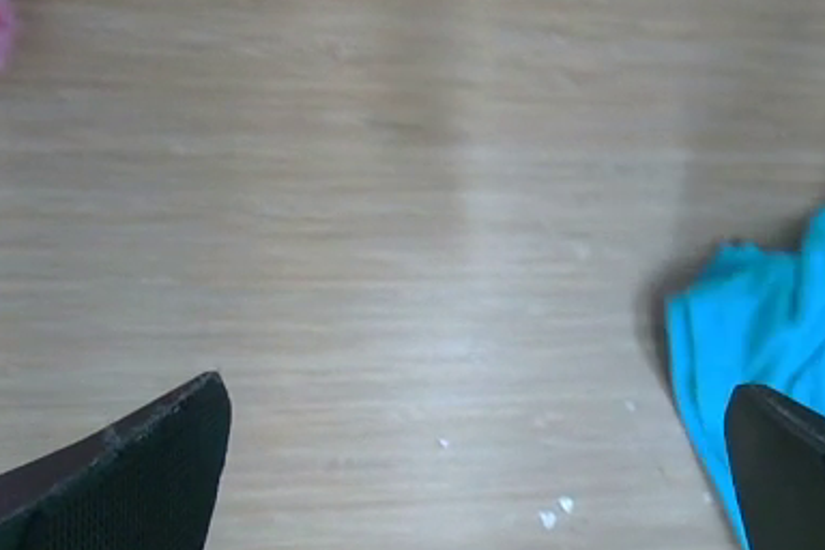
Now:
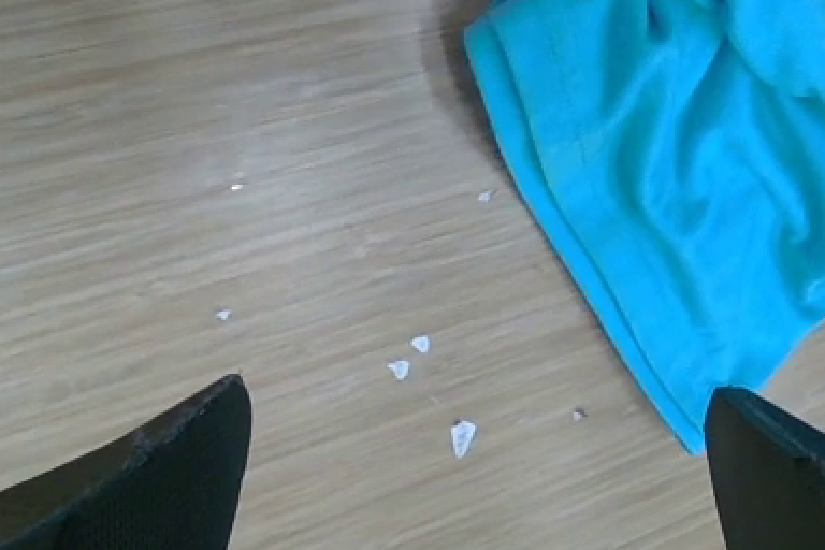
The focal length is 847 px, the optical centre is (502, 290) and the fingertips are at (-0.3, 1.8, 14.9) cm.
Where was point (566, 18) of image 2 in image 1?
[731, 303]
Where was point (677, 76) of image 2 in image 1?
[797, 348]
